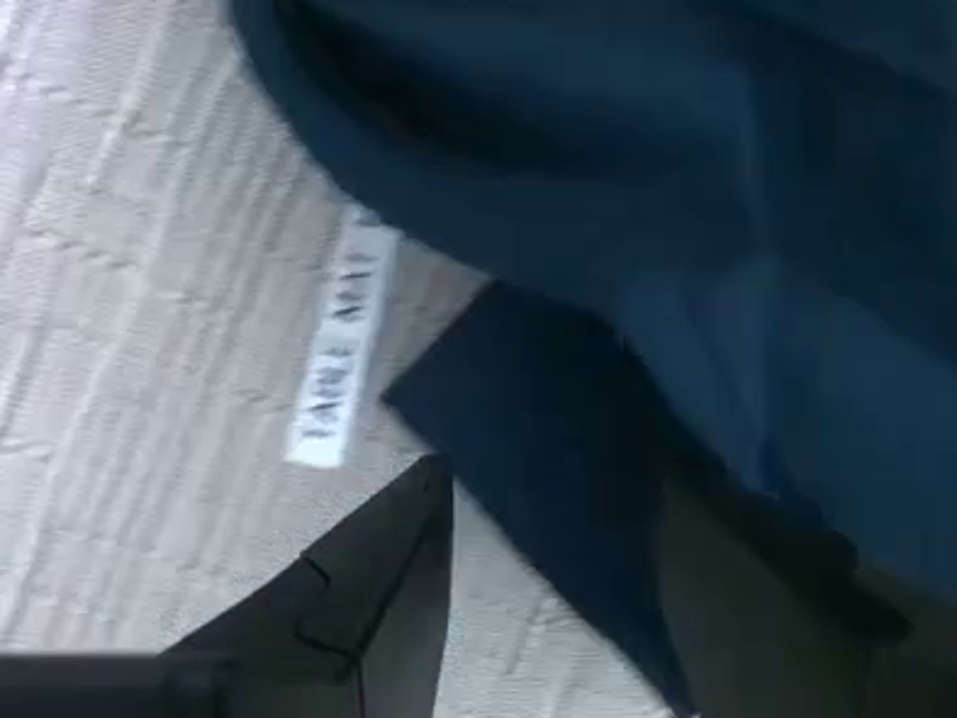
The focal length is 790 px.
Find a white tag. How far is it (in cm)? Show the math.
Location: (366, 239)
Opposite edges: (313, 467), (373, 216)
Span in the image = √((373 - 313)² + (467 - 216)²) = 258 px
True span ≈ 4.6 cm
Distance = focal length × true span / span in the image = 790 × 4.6 / 258 = 14.1 cm
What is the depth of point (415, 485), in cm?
9.2
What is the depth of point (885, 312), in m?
0.153
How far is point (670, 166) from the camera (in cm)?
14.2
